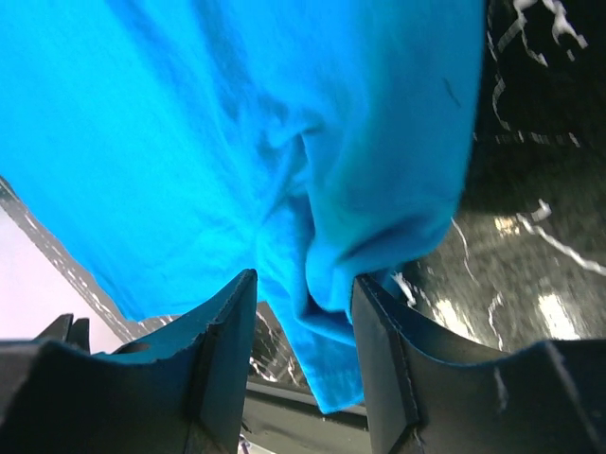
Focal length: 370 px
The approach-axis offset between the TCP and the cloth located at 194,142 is 8.8 cm.
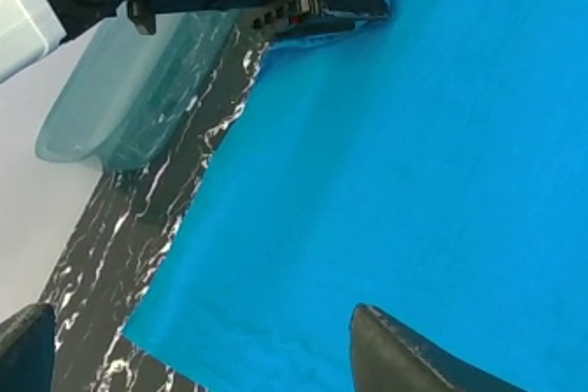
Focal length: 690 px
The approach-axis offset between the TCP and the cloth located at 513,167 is 22.0 cm.
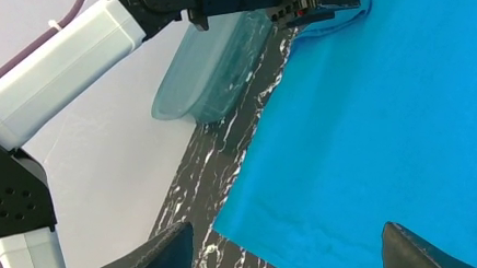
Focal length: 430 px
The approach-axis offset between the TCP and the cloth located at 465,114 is 21.4 cm.
